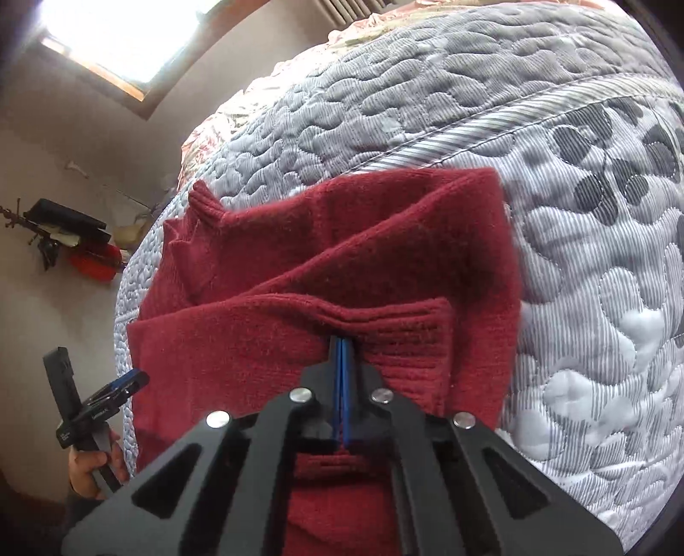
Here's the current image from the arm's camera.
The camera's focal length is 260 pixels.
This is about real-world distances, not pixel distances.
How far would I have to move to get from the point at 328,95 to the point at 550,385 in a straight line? 19.3cm
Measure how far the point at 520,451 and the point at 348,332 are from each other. 9.2cm
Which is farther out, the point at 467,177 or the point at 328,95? the point at 328,95
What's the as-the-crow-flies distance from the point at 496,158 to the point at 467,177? 2.7cm
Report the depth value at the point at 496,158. 8.9cm
